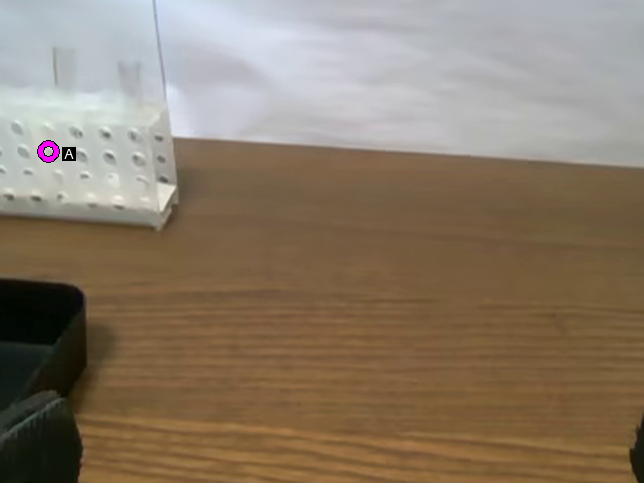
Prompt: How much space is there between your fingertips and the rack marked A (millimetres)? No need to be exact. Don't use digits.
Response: four hundred twenty-four millimetres

